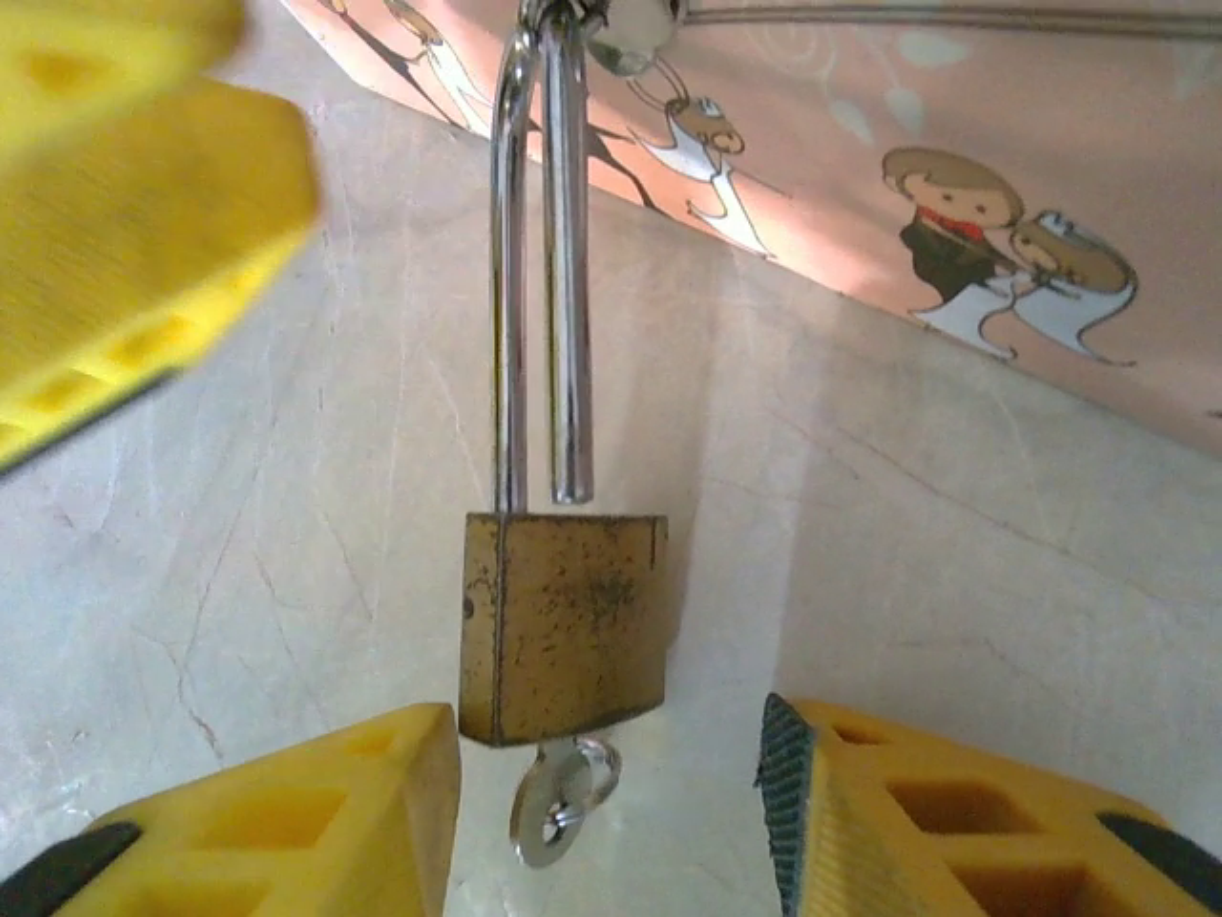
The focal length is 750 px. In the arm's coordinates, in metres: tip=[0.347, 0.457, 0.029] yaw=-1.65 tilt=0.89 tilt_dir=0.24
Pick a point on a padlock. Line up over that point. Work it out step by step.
Padlock: at (566, 621)
Where the gripper would land: (614, 744)
Gap right in the picture ~ -0.001 m
Gap up in the picture ~ 0.014 m
Picture right, in the arm's axes = (cos(yaw), sin(yaw)) = (cos(-1.65), sin(-1.65)) = (-0.079, -0.997)
Picture up, in the arm's axes = (-sin(yaw), cos(yaw)) = (0.997, -0.079)
Move = gap right * picture right + gap up * picture up = -0.001 * (-0.079, -0.997) + 0.014 * (0.997, -0.079) = (0.014, 0.000) m
Target = tip + move = (0.347, 0.457) + (0.014, 0.000) = (0.361, 0.457) m
Length of the move = sqrt(0.014**2 + 0.000**2) = 0.014 m
Lined up to begin with (within 0.02 m)? 0.014 < 0.02, so yes
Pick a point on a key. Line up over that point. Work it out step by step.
Key: at (558, 807)
Where the gripper would land: (614, 744)
Gap right in the picture ~ -0.009 m
Gap up in the picture ~ -0.008 m
Picture right, in the arm's axes = (cos(yaw), sin(yaw)) = (cos(-1.65), sin(-1.65)) = (-0.079, -0.997)
Picture up, in the arm's axes = (-sin(yaw), cos(yaw)) = (0.997, -0.079)
Move = gap right * picture right + gap up * picture up = -0.009 * (-0.079, -0.997) + (-0.008) * (0.997, -0.079) = (-0.007, 0.010) m
Target = tip + move = (0.347, 0.457) + (-0.007, 0.010) = (0.340, 0.467) m
Length of the move = sqrt((-0.007)**2 + 0.010**2) = 0.012 m
Lined up to begin with (within 0.02 m)? 0.012 < 0.02, so yes
